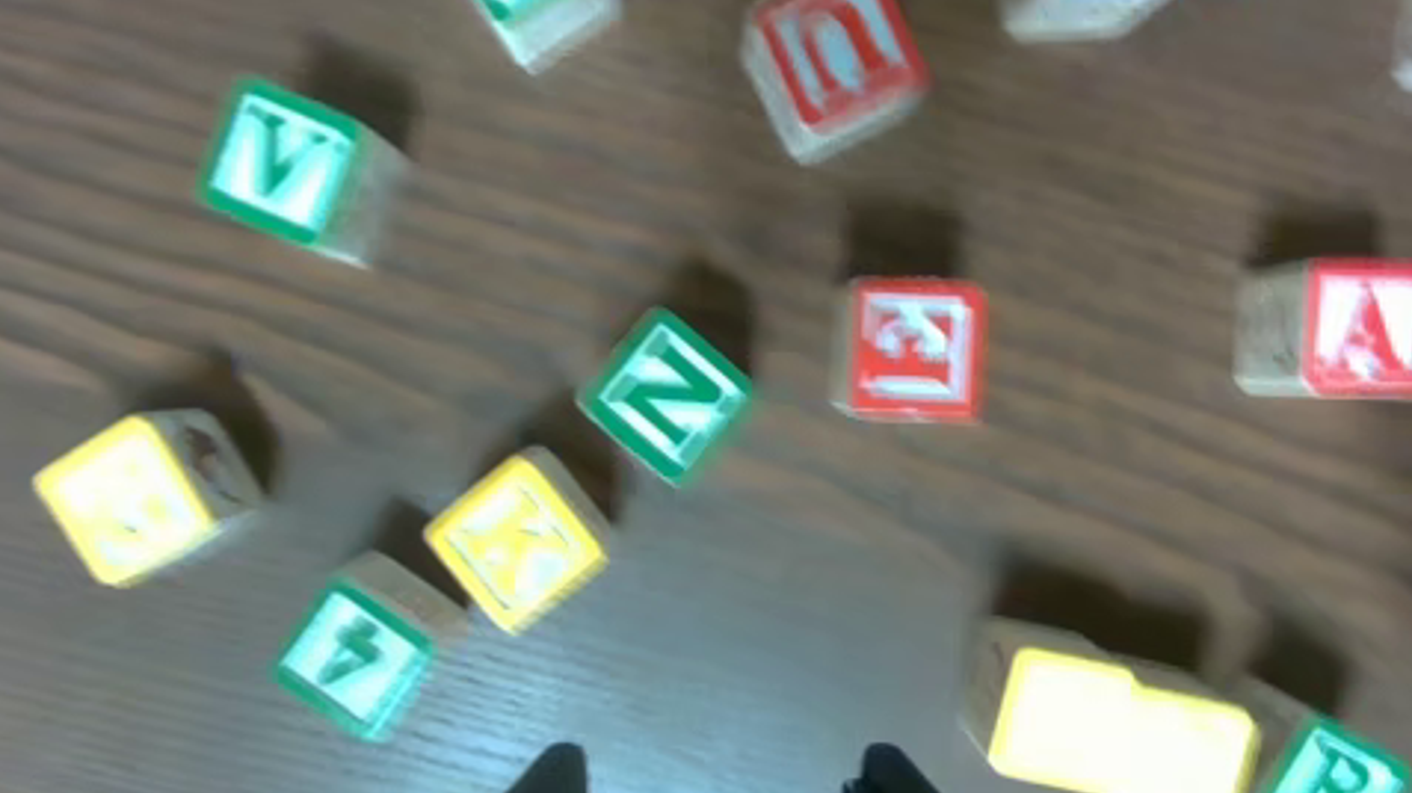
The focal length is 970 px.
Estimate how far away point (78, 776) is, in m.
0.255
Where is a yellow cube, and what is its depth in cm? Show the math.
Pixel: (516, 537)
Edges: (478, 483), (567, 594)
Span in the image = sqrt((567 - 478)^2 + (594 - 483)^2) = 142 px
Real span: about 3.2 cm
Distance = focal length * real span / span in the image = 970 * 3.2 / 142 = 21.9 cm
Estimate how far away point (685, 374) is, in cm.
21.7
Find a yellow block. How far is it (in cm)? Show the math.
Pixel: (1182, 758)
Edges: (1120, 744), (1246, 776)
Span in the image = sqrt((1246 - 1120)^2 + (776 - 744)^2) = 130 px
Real span: about 3.2 cm
Distance = focal length * real span / span in the image = 970 * 3.2 / 130 = 23.9 cm
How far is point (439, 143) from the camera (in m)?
0.242
